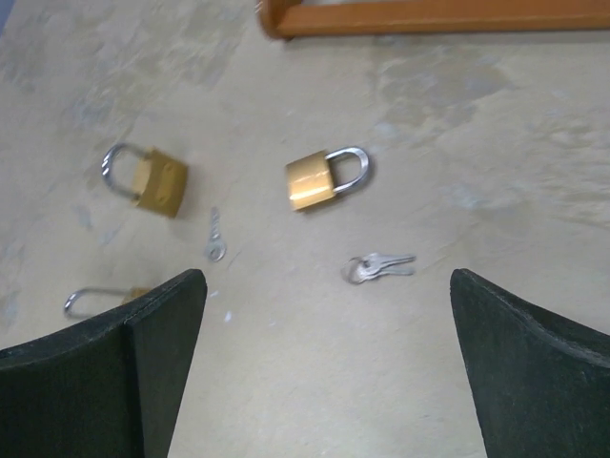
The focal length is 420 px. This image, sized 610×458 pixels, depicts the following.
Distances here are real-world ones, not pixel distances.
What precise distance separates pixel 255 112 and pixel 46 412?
0.298 m

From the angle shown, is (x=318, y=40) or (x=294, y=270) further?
(x=318, y=40)

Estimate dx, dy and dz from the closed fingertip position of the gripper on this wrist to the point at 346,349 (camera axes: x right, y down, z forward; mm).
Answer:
(18, 59, 113)

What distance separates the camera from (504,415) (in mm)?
100

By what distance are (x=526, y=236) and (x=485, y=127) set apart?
0.074m

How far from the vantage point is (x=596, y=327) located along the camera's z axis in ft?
0.672

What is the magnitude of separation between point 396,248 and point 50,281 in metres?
0.332

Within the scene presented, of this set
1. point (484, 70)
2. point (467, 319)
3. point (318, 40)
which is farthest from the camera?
point (318, 40)

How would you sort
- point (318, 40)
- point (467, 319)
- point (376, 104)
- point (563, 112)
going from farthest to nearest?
point (318, 40)
point (376, 104)
point (563, 112)
point (467, 319)

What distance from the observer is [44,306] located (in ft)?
1.315

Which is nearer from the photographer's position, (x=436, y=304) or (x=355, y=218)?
(x=436, y=304)

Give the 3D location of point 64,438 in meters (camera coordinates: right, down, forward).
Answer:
(-0.042, 0.036, 0.073)

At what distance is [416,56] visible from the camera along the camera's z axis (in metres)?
0.287

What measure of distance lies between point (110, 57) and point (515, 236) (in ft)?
1.401

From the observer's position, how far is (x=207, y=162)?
1.148 feet

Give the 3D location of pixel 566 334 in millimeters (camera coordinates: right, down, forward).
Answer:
(56, 22, 84)

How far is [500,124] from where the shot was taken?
25.0 centimetres

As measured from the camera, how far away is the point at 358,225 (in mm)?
277

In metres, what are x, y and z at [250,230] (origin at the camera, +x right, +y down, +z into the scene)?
(-0.041, 0.001, 0.315)

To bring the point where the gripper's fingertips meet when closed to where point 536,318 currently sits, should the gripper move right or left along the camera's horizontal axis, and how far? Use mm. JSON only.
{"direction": "right", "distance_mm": 46}

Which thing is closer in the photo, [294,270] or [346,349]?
[346,349]

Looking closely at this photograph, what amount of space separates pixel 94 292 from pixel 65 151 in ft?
0.536

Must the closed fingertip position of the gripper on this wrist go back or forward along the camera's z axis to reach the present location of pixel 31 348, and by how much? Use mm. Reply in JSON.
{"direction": "back", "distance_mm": 66}

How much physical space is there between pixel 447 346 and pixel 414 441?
5.7 centimetres

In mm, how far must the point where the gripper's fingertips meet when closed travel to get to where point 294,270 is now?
143

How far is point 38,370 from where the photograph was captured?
0.222 feet

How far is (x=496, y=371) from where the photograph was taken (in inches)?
4.14
